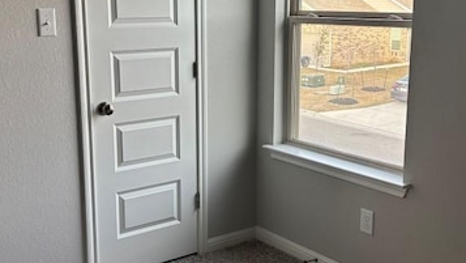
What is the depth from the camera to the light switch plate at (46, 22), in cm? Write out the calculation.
Edges: (46, 7), (46, 37)
Physical span parallel to the image plane ≈ 12.7 cm
Span in the image = 37 − 7 = 30 px
Focal length ≈ 620 px
Depth = focal length × physical span ÷ span in the image = 620 × 12.7 ÷ 30 = 262.5 cm
